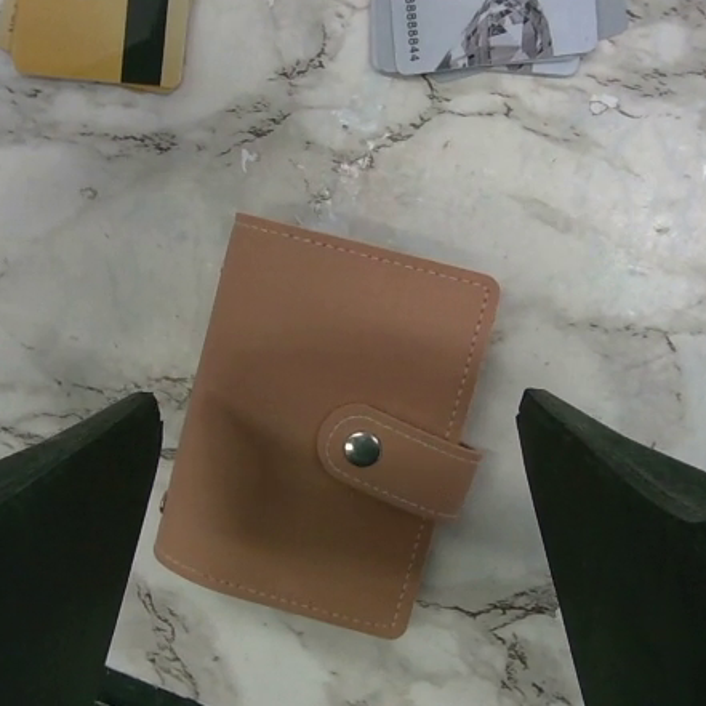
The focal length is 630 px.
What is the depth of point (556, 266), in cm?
17.7
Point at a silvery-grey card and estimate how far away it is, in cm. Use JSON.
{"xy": [477, 2], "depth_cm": 16.9}
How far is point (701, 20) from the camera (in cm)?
16.6
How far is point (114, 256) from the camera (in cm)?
19.5
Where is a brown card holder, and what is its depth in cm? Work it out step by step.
Position in the image: (320, 466)
Endpoints: (290, 610), (379, 248)
Apparent size = sqrt((379 - 290)^2 + (610 - 248)^2) = 373 px
Physical size ≈ 10.3 cm
Depth = focal length * physical size / apparent size = 630 * 10.3 / 373 = 17.4 cm
